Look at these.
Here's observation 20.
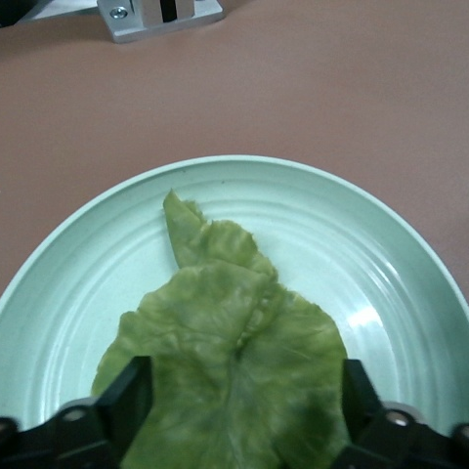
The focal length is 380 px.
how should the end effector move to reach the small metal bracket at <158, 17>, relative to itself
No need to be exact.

left by 7 centimeters, up by 20 centimeters and forward by 11 centimeters

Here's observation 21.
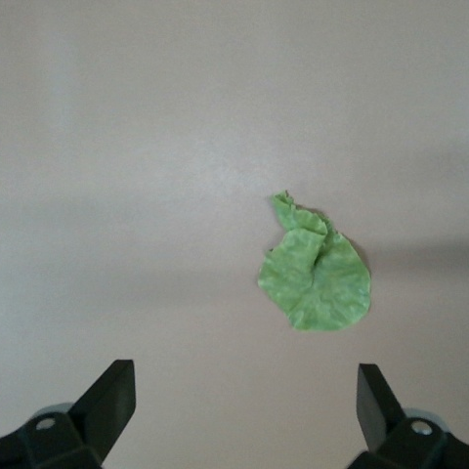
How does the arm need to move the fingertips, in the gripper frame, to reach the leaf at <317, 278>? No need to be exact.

right by 6 centimeters, up by 0 centimeters and forward by 22 centimeters

